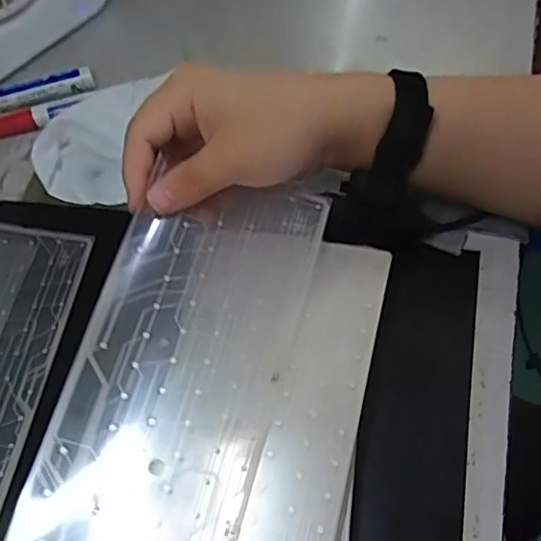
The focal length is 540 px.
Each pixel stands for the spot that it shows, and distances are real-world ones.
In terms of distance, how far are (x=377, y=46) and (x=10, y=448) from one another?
24.19 inches

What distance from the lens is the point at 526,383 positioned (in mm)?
722

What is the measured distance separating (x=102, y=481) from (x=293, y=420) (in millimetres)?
109

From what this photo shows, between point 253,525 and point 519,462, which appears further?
point 519,462

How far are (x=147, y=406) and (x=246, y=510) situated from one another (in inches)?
3.11

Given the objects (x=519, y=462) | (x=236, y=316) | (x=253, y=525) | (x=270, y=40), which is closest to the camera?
(x=253, y=525)

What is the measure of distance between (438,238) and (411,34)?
39.5 cm

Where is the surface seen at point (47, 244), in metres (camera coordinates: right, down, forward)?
(-0.163, -0.012, 0.431)

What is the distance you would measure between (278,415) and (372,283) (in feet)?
0.36

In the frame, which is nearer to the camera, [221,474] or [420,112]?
[221,474]

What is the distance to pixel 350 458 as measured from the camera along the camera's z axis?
27.9 cm

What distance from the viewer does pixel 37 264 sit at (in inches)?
16.55

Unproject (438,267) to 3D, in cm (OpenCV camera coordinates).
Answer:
(12.2, 0.1, 39.3)

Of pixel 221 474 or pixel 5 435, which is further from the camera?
pixel 5 435

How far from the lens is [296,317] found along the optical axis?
33.7 centimetres

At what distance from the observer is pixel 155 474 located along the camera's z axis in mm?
278

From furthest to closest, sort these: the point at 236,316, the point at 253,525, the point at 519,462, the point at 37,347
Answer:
the point at 519,462 > the point at 37,347 > the point at 236,316 > the point at 253,525

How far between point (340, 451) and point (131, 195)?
189mm

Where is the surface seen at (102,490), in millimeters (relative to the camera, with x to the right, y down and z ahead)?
(-88, 116, 271)

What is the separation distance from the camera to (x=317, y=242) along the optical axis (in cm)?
36.0

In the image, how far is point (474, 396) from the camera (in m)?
0.33

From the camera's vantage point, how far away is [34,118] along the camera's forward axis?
503mm

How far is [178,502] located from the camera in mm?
274
